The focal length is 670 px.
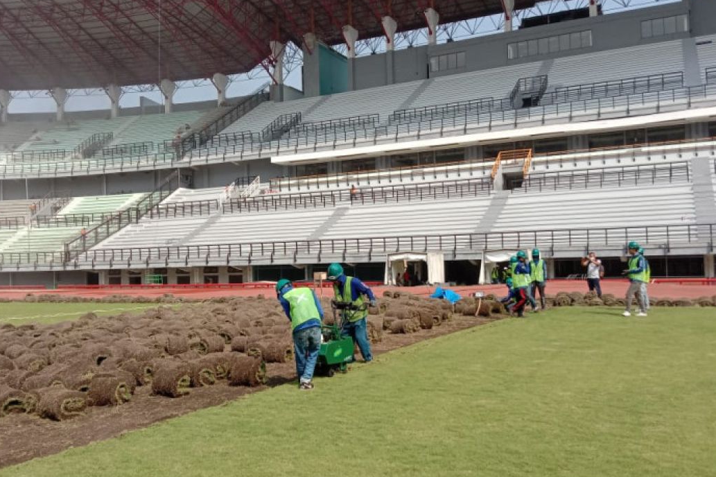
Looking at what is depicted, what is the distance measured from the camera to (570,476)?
17.6 ft

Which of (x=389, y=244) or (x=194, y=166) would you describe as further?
(x=194, y=166)

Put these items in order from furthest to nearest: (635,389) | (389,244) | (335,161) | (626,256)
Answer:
(335,161) > (389,244) > (626,256) > (635,389)

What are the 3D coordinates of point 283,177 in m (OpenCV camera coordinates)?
(-6.12, -5.00, 54.77)

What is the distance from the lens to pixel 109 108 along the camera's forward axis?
7354 cm

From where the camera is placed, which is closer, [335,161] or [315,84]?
[335,161]

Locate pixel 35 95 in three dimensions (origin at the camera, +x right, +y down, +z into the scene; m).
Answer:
(-35.69, -15.81, 73.67)

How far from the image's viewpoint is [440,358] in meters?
11.4

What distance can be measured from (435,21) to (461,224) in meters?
25.9

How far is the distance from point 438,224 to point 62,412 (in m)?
31.4

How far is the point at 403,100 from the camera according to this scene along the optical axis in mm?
54232

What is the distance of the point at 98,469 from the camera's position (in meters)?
5.86

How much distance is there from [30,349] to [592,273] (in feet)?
52.5

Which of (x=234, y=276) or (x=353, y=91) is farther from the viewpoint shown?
(x=353, y=91)

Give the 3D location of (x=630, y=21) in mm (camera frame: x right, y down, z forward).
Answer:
(20439, -16257, 51259)

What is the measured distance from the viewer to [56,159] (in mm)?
63204

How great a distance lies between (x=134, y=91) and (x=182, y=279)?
120 ft

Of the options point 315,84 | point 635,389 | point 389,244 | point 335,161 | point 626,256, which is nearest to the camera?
point 635,389

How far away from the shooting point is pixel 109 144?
65026 millimetres

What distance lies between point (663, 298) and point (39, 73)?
67.8 m

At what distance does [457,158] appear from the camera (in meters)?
48.7

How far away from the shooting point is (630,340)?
12.7 m

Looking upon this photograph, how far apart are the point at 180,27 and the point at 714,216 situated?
46744 mm
